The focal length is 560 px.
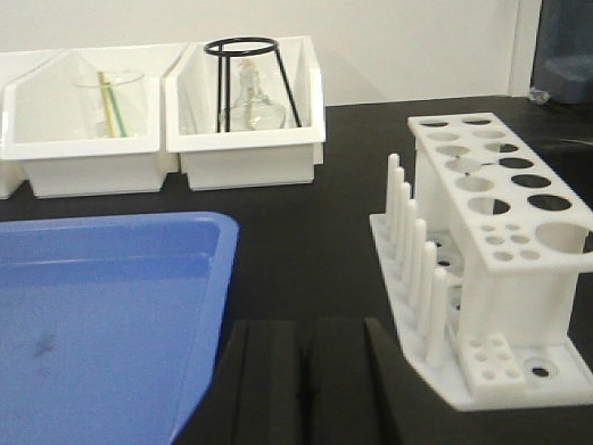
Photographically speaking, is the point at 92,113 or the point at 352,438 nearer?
the point at 352,438

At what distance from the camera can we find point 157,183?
58.7 centimetres

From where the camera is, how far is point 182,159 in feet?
2.020

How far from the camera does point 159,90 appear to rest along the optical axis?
1.829 feet

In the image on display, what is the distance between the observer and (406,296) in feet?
1.295

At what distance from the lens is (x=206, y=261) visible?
0.459 m

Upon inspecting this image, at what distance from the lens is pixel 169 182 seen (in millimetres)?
606

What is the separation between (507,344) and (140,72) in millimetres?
583

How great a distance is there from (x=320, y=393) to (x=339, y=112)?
0.731 meters

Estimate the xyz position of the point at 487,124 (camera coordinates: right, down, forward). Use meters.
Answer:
(0.148, -0.076, 0.433)

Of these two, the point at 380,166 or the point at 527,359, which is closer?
the point at 527,359

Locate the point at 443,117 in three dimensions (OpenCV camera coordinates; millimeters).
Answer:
(120, -86, 458)

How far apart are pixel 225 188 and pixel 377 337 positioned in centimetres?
49.5

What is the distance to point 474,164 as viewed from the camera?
37.2 cm

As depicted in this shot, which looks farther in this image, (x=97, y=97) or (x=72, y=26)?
(x=72, y=26)

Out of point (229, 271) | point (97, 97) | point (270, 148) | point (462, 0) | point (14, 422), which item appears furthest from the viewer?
point (462, 0)

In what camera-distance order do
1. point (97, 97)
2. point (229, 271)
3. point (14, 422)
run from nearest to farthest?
point (14, 422)
point (229, 271)
point (97, 97)

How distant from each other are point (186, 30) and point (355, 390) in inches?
29.98

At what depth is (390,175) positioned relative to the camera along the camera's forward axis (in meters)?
0.455

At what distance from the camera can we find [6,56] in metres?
0.730

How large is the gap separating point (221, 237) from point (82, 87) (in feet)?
0.894

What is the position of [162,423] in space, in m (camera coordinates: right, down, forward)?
(-0.074, 0.111, 0.316)

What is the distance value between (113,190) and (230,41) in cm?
21.6
